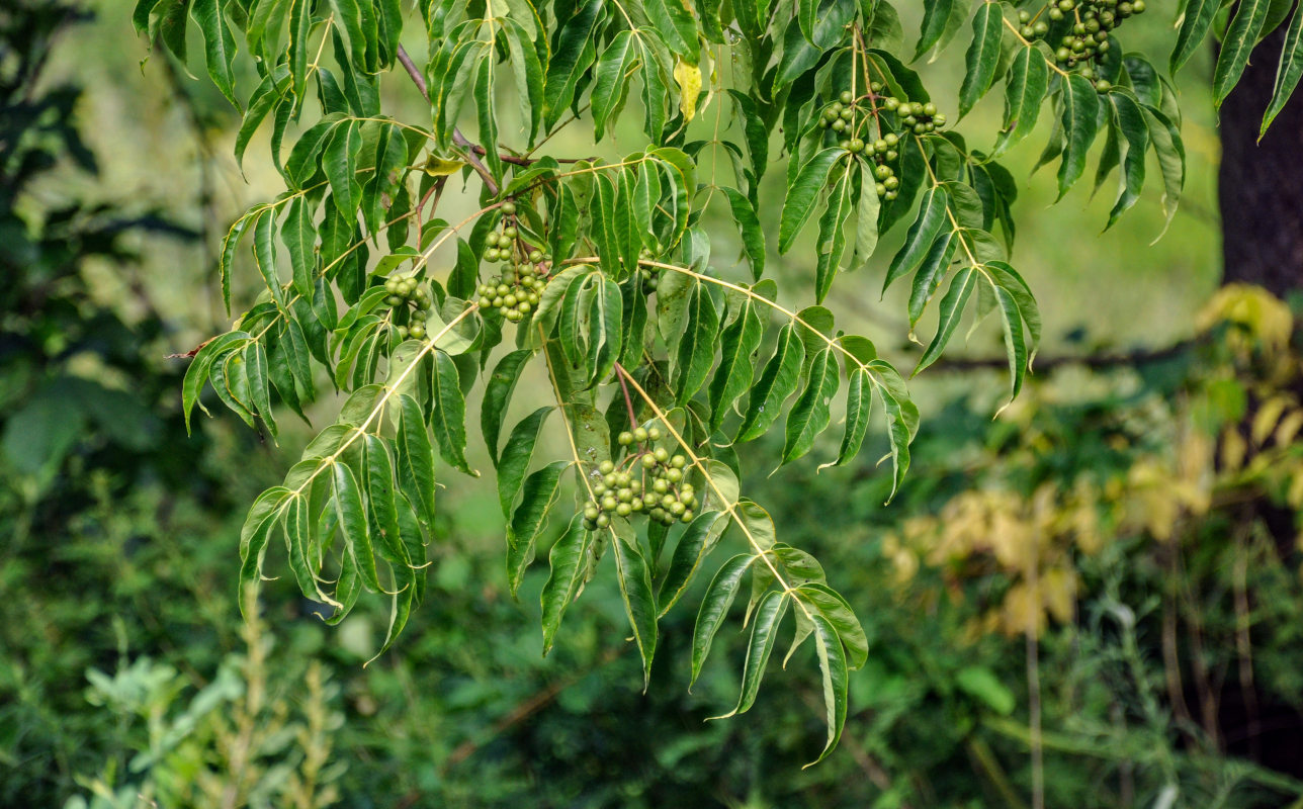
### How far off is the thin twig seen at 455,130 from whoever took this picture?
The distance from the camera to the thin twig seen at 455,130 is 81.1cm.

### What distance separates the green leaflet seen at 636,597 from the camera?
The distance between the lens and the green leaflet seen at 636,597 is 74.3cm.

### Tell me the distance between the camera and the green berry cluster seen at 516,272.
The green berry cluster seen at 516,272 lies at roughly 76.8cm from the camera.

